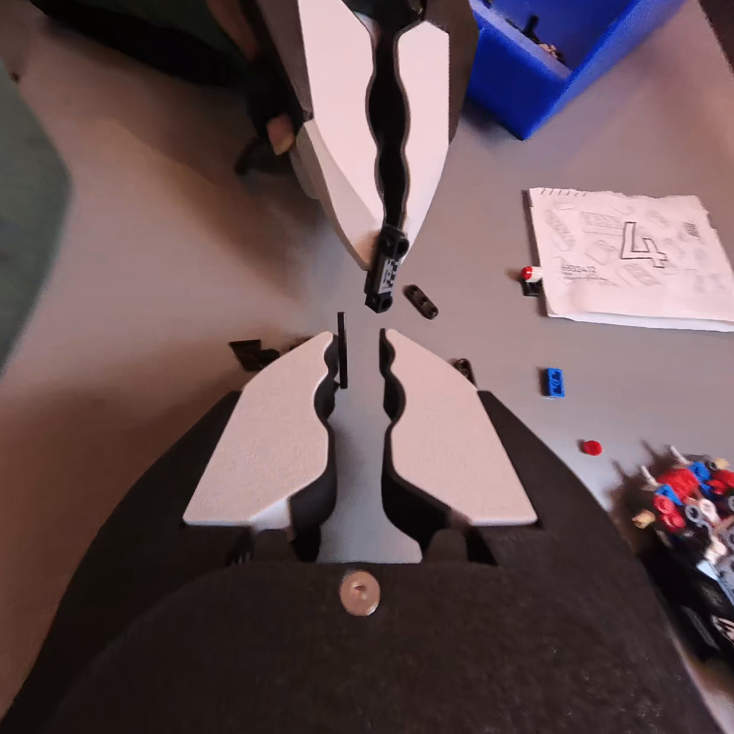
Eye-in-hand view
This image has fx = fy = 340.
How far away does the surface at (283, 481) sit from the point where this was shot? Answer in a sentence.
The camera is 7.0 centimetres from the surface at (283, 481).
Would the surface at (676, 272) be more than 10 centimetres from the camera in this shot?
yes
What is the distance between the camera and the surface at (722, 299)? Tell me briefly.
Roughly 21.8 centimetres from the viewpoint.
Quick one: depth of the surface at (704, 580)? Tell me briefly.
Approximately 15.2 centimetres.
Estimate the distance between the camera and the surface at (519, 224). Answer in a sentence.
That's 22.2 centimetres.
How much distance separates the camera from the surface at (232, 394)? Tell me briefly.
Somewhere near 9.4 centimetres.
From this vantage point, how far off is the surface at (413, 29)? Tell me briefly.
Depth: 12.3 centimetres.
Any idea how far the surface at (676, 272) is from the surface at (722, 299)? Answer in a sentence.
The distance is about 3.4 centimetres.
